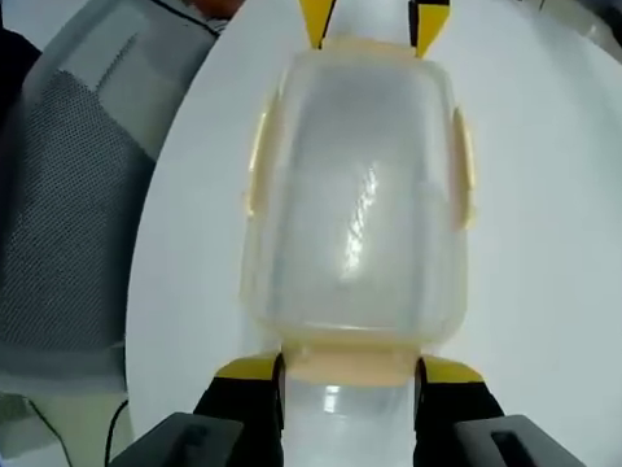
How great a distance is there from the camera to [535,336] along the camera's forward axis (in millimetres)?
169

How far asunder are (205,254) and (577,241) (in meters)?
0.356

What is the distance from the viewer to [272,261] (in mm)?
182

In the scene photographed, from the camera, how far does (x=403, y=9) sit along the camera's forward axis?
0.870 feet

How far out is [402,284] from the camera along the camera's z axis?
16.7cm

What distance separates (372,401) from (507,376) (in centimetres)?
11.9

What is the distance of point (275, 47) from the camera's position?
264 millimetres

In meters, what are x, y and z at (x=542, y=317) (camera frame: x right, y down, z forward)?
(0.202, 0.075, 0.171)

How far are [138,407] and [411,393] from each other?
262mm

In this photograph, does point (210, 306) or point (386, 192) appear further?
point (210, 306)

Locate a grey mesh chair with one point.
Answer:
(49, 219)

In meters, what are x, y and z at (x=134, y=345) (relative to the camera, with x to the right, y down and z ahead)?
(-0.174, 0.105, 0.210)

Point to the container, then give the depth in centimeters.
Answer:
(359, 208), 18.3 centimeters

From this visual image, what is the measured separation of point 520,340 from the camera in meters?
0.171

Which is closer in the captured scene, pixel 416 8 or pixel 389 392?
pixel 416 8

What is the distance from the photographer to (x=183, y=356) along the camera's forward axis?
7.96 inches

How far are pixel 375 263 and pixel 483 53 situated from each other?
1.002 ft

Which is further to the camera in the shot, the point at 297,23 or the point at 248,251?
the point at 297,23

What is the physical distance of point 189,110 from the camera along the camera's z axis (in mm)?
256
